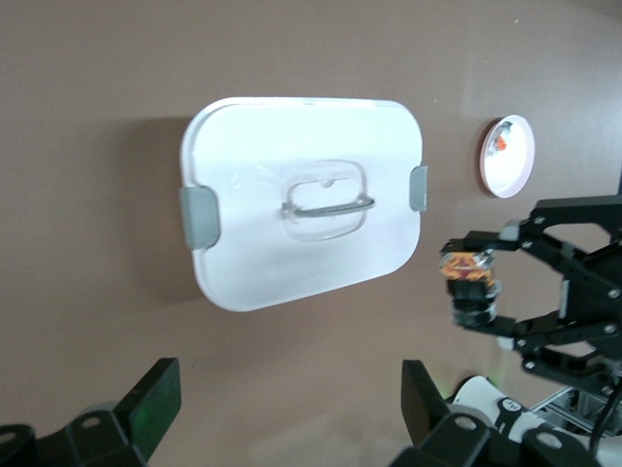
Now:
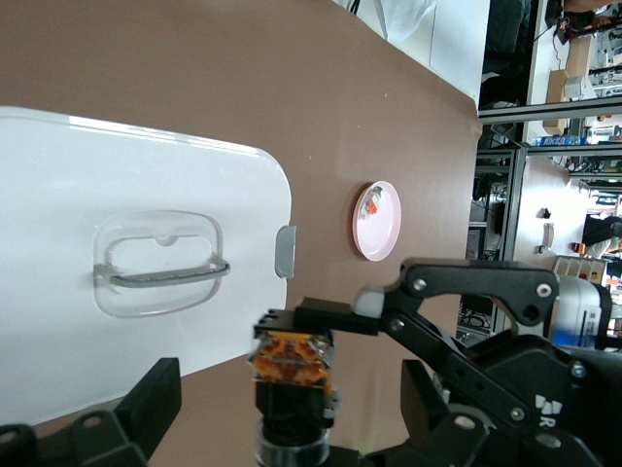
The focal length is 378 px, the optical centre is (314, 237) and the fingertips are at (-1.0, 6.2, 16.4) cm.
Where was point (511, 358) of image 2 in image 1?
[614, 256]
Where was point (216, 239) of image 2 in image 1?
[361, 181]
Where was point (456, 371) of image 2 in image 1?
[567, 269]
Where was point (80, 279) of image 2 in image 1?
[274, 213]
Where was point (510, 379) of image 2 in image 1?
[611, 272]
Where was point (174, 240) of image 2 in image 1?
[332, 183]
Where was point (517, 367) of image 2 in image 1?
[619, 263]
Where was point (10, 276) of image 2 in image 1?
[236, 212]
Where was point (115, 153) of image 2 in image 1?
[289, 121]
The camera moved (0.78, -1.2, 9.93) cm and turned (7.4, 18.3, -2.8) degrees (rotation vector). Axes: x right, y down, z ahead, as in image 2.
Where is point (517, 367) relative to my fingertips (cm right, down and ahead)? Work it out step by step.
Same point in image 1: (619, 263)
Lens distortion: small
Corrected for the turn = (619, 263) rotated by (-7.4, -18.3, 2.8) degrees = (457, 314)
Disparity in x = 457 - 517 = -60 px
Pixels from centre = 457 - 314 = 143 px
Depth = (focal length * move right - pixels from centre * move ahead) / disparity = (378 * 0.78 - 143 * 9.93) / (-60) = (294.84 - 1419.99) / (-60) = -1125.15 / (-60) = 18.8 cm
Right of the camera: about 10.3 cm
Down from the camera: about 6.5 cm
From the fingertips = (right, down, depth) - fingertips = (10.3, 6.5, 18.8) - (-1.0, 6.2, 16.4) = (11.3, 0.3, 2.4) cm
Between the fingers? no
